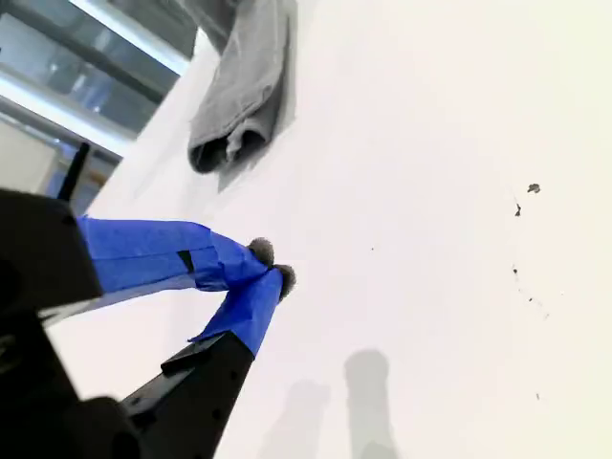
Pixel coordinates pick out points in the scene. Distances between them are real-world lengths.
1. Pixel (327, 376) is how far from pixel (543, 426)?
8.9 centimeters
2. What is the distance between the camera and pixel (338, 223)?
22.6 centimeters
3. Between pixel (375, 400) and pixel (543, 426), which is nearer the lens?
pixel (543, 426)
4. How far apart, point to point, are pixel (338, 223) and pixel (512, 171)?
9.1 centimeters
